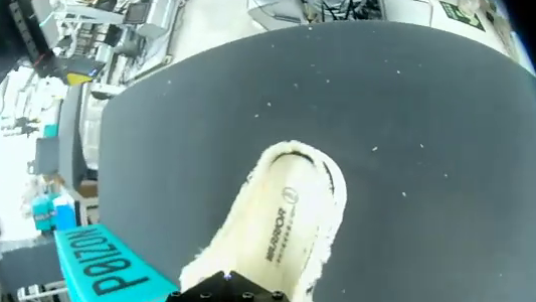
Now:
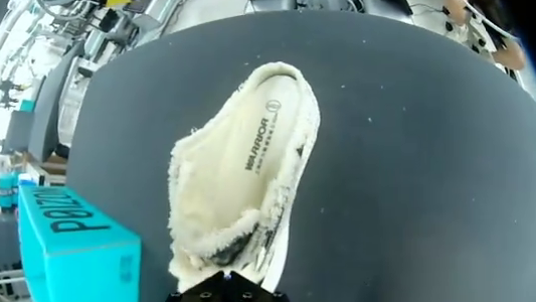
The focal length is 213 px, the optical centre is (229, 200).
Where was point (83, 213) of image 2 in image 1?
[121, 263]
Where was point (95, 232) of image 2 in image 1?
[135, 287]
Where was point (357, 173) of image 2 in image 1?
[380, 255]
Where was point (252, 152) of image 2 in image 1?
[272, 243]
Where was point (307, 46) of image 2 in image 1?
[326, 86]
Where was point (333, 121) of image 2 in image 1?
[359, 195]
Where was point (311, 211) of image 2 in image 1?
[331, 288]
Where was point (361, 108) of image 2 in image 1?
[392, 176]
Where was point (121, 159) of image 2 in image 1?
[147, 211]
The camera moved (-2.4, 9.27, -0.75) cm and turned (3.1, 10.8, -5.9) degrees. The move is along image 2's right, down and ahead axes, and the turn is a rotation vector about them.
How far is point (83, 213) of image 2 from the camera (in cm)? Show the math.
Match in image 1: (121, 263)
Lens distortion: too large to triangulate
Estimated depth: about 32.3 cm
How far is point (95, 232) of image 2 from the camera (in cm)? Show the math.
Match in image 1: (135, 287)
Lens distortion: too large to triangulate
Estimated depth: about 26.8 cm
